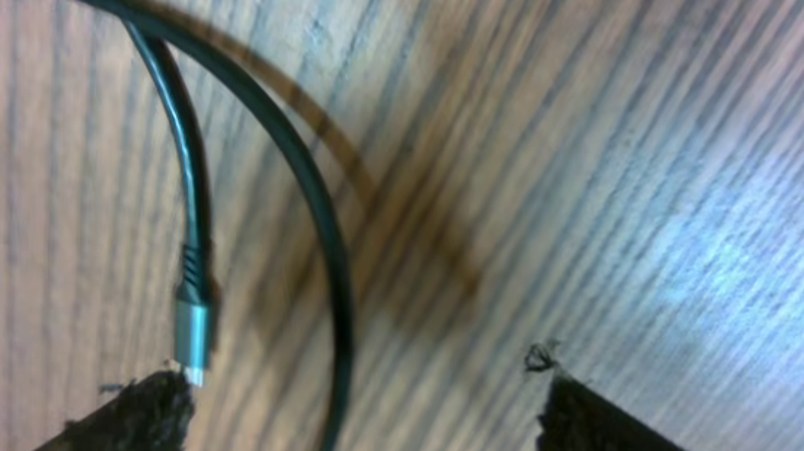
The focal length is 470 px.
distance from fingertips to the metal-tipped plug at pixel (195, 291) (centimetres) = 6.0
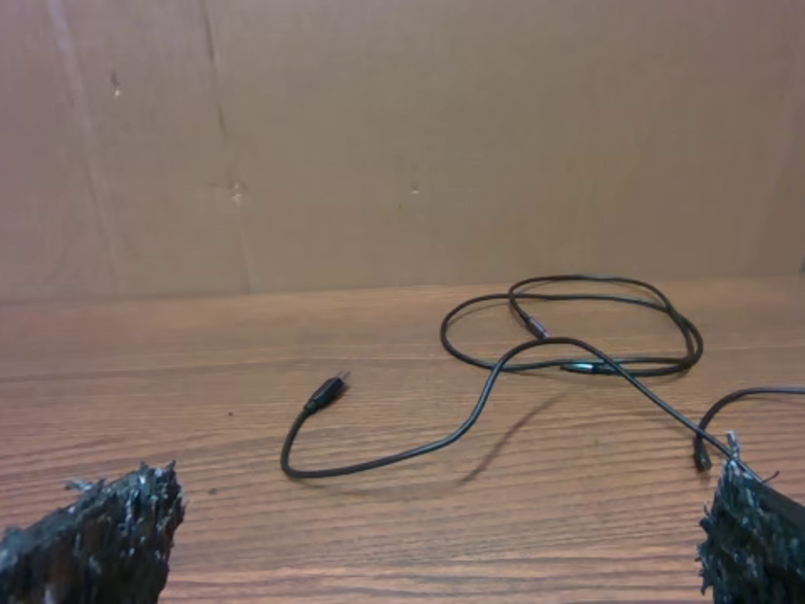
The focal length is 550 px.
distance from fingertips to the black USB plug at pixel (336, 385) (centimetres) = 35.7
